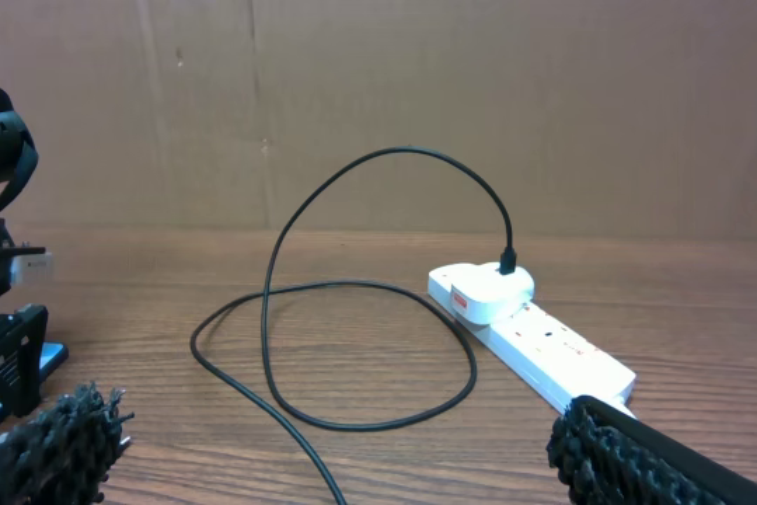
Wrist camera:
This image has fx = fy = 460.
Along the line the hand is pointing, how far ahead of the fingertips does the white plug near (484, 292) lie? 26 cm
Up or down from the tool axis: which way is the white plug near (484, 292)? Down
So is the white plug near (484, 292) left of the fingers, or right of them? Right
